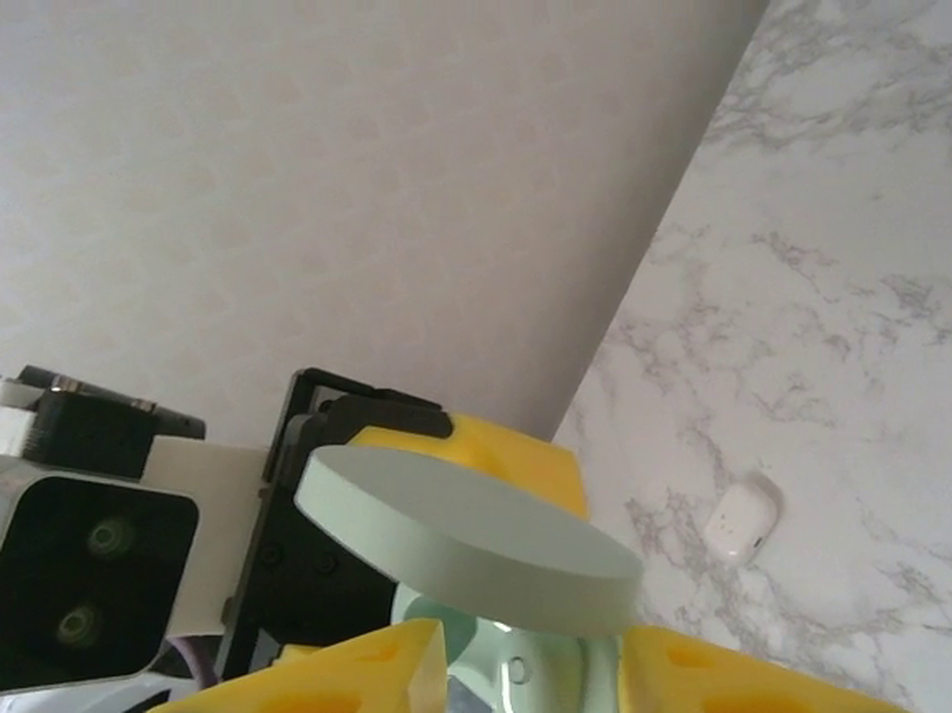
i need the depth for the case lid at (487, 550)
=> roughly 7.5 cm
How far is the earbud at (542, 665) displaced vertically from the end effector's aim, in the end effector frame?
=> 0.6 cm down
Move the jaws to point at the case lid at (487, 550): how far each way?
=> 0.5 cm to the left; 2.4 cm up
